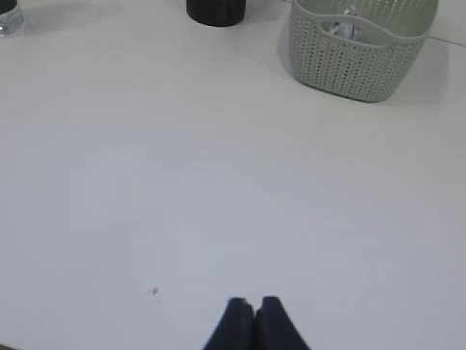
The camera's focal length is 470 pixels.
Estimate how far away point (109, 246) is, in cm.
38.4
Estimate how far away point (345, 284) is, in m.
0.384
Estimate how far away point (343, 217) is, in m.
0.429
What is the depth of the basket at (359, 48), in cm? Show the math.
Real size ~ 14.1 cm
Edges: (288, 51), (420, 51)
Size in pixels = 420 - 288 = 132 px
Depth = focal length * real size / size in pixels = 470 * 14.1 / 132 = 50.2 cm
